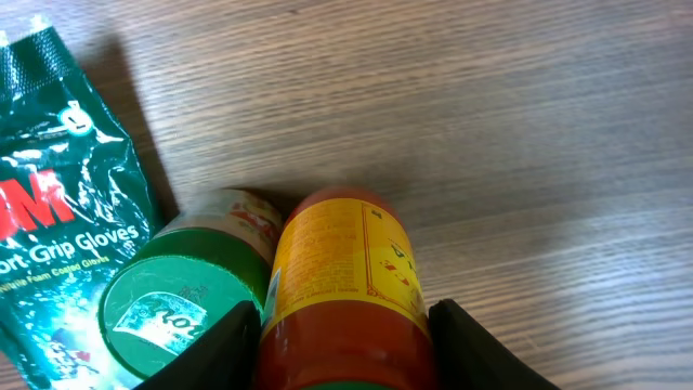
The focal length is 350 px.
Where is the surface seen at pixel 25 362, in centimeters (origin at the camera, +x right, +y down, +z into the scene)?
(-20.8, 10.8, 22.6)

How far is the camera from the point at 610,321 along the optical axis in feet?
0.812

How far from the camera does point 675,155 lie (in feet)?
0.691

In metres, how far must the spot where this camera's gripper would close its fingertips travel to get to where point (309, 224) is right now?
0.033

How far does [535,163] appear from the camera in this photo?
0.209m

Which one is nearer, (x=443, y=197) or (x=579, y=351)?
(x=443, y=197)

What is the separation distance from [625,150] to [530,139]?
0.060 m

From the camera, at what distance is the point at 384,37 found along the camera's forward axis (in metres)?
0.186

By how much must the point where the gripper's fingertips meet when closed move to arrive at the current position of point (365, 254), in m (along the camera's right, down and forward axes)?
(0.006, -0.018, 0.003)

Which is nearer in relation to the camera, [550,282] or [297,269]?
[297,269]

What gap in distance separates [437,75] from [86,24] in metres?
0.187

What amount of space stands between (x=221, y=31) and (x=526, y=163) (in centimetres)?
18.7

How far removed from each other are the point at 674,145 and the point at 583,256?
3.29 inches

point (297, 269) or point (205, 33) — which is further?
point (205, 33)

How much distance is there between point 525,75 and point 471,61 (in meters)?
0.032

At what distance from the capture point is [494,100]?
197 mm

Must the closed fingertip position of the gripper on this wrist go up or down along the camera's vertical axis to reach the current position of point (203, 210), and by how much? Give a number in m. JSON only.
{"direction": "up", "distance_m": 0.027}

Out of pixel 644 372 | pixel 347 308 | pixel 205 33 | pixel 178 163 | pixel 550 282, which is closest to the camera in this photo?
pixel 347 308

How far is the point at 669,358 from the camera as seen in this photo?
10.22 inches

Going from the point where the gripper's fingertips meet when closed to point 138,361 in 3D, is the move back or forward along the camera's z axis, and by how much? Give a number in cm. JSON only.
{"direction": "forward", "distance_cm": 4.9}

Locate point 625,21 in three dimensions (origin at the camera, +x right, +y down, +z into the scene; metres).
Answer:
(0.149, -0.094, 0.186)

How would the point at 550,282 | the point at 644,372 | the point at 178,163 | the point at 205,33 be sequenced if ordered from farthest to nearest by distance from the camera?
the point at 644,372 → the point at 550,282 → the point at 178,163 → the point at 205,33

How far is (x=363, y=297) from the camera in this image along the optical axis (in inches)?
3.23

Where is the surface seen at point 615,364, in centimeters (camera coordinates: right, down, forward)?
(20.1, 12.6, 26.0)

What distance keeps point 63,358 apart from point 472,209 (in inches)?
10.96

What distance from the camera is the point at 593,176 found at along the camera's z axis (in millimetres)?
213

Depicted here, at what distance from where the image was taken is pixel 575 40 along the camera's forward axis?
0.189m
